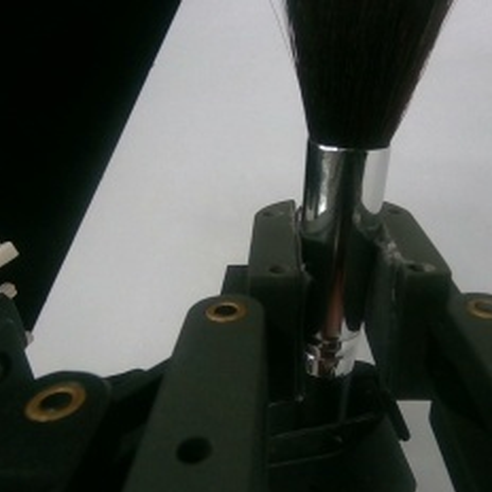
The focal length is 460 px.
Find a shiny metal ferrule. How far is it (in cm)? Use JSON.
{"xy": [344, 181], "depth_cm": 8.8}
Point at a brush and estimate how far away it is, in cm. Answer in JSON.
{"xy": [361, 41], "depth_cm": 7.0}
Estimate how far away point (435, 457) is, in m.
0.168
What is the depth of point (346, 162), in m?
0.087
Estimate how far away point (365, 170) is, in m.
0.088
